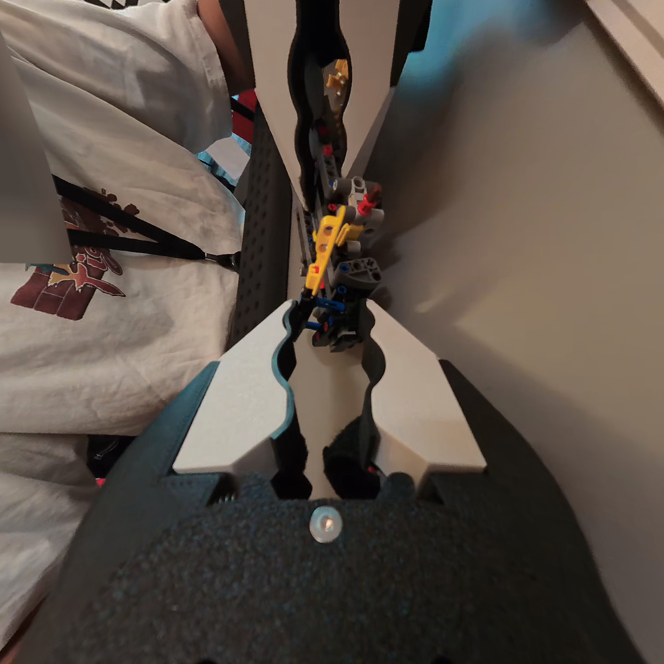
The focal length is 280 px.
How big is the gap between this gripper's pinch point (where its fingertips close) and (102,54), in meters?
0.407

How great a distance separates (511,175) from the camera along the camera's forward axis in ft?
0.403

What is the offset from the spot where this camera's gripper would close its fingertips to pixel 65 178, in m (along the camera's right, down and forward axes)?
(-0.276, -0.144, 0.137)

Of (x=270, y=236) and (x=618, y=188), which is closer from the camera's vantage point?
(x=618, y=188)

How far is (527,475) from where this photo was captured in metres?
0.061

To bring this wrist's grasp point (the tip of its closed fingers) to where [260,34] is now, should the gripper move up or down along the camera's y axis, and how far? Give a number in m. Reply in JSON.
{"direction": "up", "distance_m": 0.120}

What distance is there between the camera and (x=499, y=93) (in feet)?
0.437

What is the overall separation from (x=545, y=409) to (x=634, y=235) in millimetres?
63

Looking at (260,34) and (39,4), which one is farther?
(39,4)

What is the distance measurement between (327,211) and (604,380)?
0.142 meters

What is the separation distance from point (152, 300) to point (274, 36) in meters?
0.287

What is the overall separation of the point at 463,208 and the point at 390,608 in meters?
0.153

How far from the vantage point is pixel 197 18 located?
323 millimetres

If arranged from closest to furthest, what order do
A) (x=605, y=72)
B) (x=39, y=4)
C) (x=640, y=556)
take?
(x=640, y=556)
(x=605, y=72)
(x=39, y=4)

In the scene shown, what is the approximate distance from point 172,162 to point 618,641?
0.485 m

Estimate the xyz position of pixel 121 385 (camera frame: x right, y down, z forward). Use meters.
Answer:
(-0.222, 0.056, 0.295)

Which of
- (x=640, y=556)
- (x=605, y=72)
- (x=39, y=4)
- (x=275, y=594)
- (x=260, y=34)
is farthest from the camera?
(x=39, y=4)

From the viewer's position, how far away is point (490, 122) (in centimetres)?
13.5

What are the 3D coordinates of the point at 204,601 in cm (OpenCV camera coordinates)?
(-1.9, 4.0, 4.1)

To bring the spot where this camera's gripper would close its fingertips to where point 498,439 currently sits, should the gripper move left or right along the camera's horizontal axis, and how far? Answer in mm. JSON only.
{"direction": "right", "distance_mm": 42}

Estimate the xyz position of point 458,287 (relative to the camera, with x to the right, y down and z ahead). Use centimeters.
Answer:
(6.1, -2.2, 13.5)

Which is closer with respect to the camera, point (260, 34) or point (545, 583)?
point (545, 583)

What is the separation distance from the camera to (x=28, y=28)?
277 mm

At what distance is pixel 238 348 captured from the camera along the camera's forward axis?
9.9 cm

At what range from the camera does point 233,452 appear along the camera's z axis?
0.215 feet

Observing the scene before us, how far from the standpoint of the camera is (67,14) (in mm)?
288

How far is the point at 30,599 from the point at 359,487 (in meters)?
0.286
